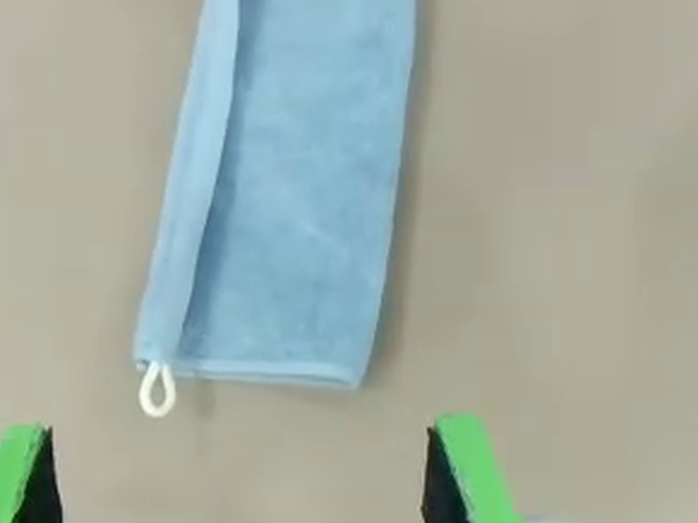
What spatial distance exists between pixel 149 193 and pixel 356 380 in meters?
0.19

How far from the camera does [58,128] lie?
1.986ft

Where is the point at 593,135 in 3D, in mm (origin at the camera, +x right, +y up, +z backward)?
(154, 77, -528)

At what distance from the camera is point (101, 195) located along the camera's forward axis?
58.0cm

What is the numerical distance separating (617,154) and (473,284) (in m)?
0.12

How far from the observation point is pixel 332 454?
0.50 m

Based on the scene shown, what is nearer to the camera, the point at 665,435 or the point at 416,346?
the point at 665,435

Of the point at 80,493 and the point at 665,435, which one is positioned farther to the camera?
the point at 80,493

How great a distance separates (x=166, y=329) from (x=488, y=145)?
0.23 m

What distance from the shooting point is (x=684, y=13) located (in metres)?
0.54

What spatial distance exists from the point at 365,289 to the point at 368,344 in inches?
1.35

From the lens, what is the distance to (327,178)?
1.806ft

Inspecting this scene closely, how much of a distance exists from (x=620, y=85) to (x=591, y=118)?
31 mm

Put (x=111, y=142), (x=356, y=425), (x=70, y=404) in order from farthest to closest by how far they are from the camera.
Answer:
(x=111, y=142), (x=70, y=404), (x=356, y=425)

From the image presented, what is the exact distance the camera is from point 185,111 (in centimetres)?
58.1

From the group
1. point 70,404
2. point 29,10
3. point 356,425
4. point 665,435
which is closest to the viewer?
point 665,435

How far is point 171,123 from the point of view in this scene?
23.24 inches

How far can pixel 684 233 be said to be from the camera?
19.60 inches

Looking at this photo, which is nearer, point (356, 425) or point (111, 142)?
point (356, 425)

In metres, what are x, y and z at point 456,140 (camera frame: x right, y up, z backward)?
(0.069, 0.076, -0.545)

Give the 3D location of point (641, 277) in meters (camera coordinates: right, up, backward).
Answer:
(0.173, -0.010, -0.496)

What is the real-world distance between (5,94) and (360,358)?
0.35 m

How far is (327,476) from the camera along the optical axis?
0.49 metres
